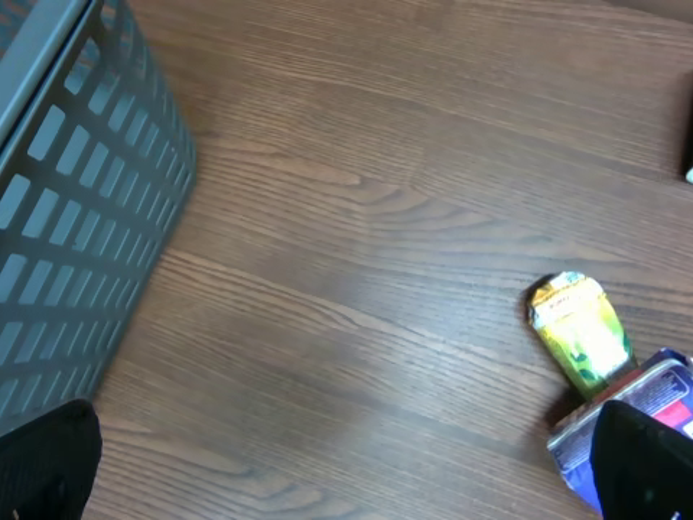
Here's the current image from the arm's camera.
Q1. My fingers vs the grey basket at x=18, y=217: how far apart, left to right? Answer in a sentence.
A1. I need to move sideways to line up with the grey basket at x=18, y=217, and the move is 15.1 cm to the left.

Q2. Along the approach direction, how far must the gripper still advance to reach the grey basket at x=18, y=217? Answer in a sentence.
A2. Ignoring sideways offset, the grey basket at x=18, y=217 is ahead of the fingertips along the gripper's axis by 13.6 cm.

